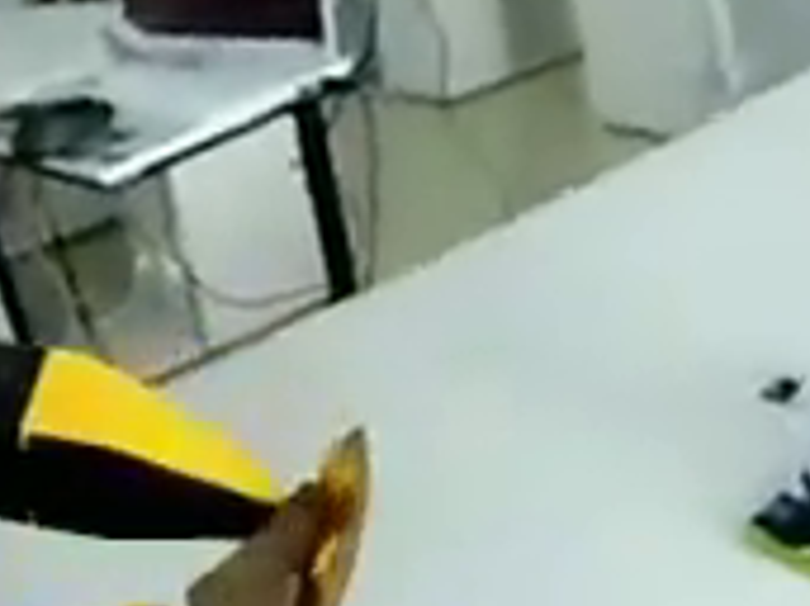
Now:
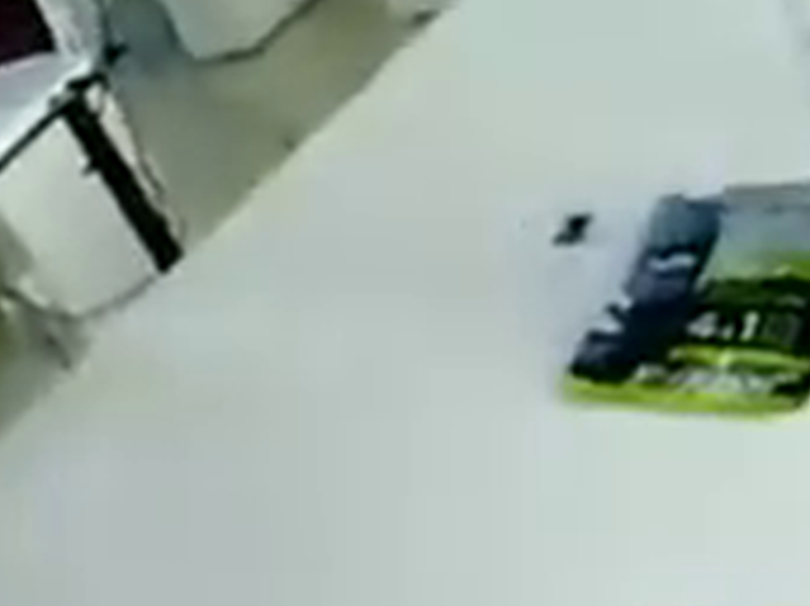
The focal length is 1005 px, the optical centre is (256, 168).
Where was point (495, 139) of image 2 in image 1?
[718, 276]
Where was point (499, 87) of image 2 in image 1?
[731, 228]
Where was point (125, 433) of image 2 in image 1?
[286, 432]
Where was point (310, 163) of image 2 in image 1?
[528, 236]
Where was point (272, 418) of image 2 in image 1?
[443, 469]
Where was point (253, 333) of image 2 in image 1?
[440, 381]
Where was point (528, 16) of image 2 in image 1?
[770, 169]
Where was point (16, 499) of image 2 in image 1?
hidden
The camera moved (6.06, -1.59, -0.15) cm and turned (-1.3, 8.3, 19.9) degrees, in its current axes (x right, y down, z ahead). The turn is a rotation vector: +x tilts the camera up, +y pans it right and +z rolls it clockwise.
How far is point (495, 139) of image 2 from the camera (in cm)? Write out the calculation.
Match in image 1: (718, 276)
Lens distortion: too large to triangulate
Depth ≈ 65.2 cm
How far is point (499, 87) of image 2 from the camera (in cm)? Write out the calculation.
Match in image 1: (731, 228)
Lens distortion: too large to triangulate
Depth ≈ 72.1 cm
